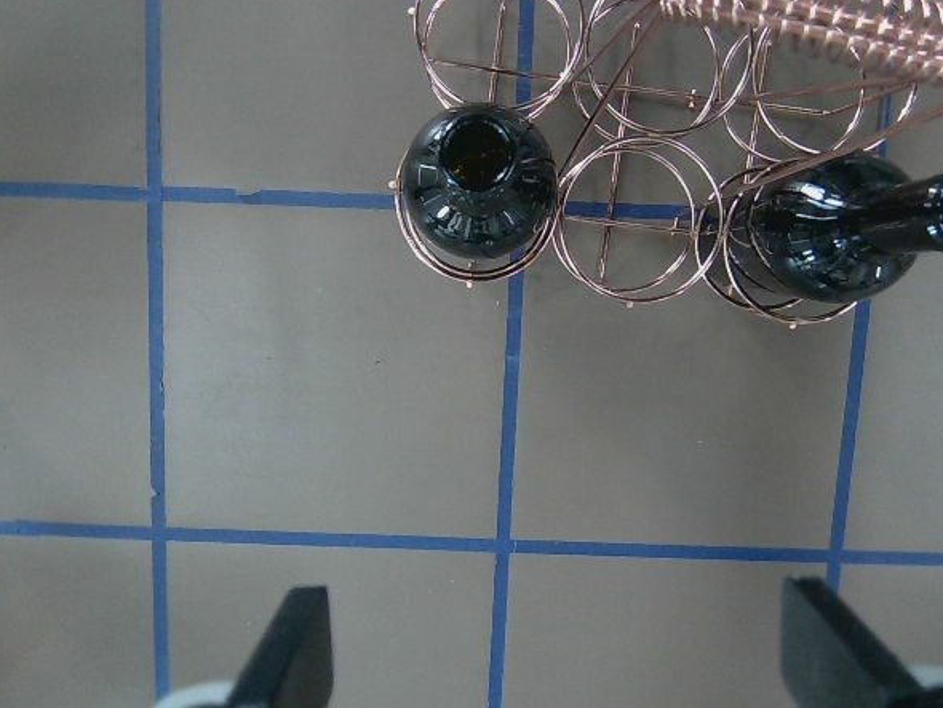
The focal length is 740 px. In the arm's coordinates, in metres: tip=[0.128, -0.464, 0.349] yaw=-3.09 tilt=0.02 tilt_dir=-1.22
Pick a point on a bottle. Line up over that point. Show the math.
Bottle: pixel (477, 171)
Spot straight below the gripper: (517, 369)
Error right in the picture ≈ -0.018 m
Error up in the picture ≈ 0.102 m
Picture right, in the arm's axes = (cos(yaw), sin(yaw)) = (cos(-3.09), sin(-3.09)) = (-0.999, -0.052)
Picture up, in the arm's axes = (-sin(yaw), cos(yaw)) = (0.052, -0.999)
Move = error right · picture right + error up · picture up = -0.018 · (-0.999, -0.052) + 0.102 · (0.052, -0.999) = (0.023, -0.101) m
Goal = tip + move = (0.128, -0.464) + (0.023, -0.101) = (0.151, -0.565) m
Distance to move = √(0.023² + (-0.101)²) = 0.104 m
Already lined up (within 0.02 m)? 0.104 ≥ 0.02, so no
